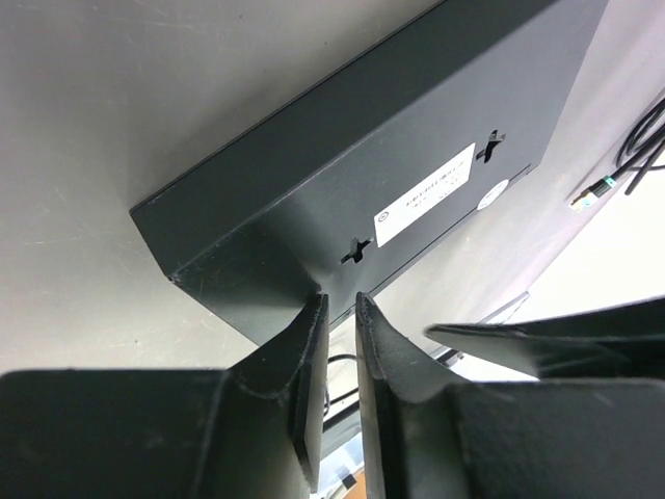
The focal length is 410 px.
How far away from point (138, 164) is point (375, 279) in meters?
0.101

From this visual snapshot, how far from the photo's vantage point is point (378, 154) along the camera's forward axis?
0.106 meters

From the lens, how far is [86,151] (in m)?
0.086

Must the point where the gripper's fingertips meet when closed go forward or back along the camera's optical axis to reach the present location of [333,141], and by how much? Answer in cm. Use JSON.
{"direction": "back", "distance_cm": 5.0}

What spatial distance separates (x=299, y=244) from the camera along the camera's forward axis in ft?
0.367

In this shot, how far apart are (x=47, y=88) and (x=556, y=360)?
0.731ft

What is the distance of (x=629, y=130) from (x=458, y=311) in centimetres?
24.7

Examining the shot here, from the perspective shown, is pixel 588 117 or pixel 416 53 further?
pixel 588 117

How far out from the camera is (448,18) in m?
0.115

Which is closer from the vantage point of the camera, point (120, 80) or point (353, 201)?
point (120, 80)

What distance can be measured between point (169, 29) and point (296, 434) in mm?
79

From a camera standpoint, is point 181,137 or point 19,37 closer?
point 19,37

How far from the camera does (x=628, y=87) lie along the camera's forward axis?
0.950 feet

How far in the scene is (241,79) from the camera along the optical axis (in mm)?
97

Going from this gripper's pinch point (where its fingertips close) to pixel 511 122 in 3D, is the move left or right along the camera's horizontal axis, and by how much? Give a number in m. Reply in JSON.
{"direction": "right", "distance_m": 0.062}

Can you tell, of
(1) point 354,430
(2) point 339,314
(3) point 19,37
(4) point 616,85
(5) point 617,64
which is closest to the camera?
(3) point 19,37

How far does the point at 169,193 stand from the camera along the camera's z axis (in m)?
0.102

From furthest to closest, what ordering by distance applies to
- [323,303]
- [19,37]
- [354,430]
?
[354,430] → [323,303] → [19,37]

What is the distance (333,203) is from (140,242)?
5.4 centimetres

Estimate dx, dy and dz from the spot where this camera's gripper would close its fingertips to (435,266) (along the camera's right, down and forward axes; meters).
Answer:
(0.070, -0.007, 0.146)

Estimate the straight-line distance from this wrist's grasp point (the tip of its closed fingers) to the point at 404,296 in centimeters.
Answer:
15.8

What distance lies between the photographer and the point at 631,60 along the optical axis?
10.02 inches

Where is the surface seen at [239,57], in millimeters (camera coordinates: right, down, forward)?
(-23, -44, 93)

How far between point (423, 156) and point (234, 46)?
0.061 meters

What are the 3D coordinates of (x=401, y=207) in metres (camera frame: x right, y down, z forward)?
(0.021, -0.014, 0.137)

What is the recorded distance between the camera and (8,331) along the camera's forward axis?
0.105m

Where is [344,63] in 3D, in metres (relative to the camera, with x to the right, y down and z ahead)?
(0.002, -0.052, 0.113)
